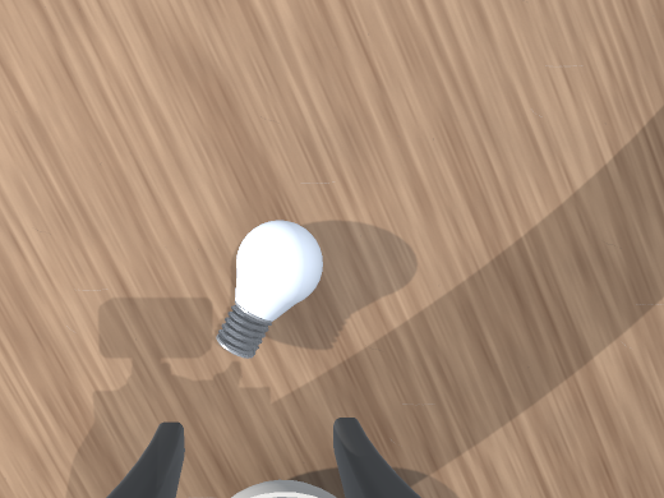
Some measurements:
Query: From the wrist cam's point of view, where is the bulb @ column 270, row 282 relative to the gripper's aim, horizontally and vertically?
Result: Right 0.7cm, up 0.0cm.
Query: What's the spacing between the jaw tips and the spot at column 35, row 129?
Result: 26.0cm.
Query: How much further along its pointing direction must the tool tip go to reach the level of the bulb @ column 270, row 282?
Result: 15.2cm.
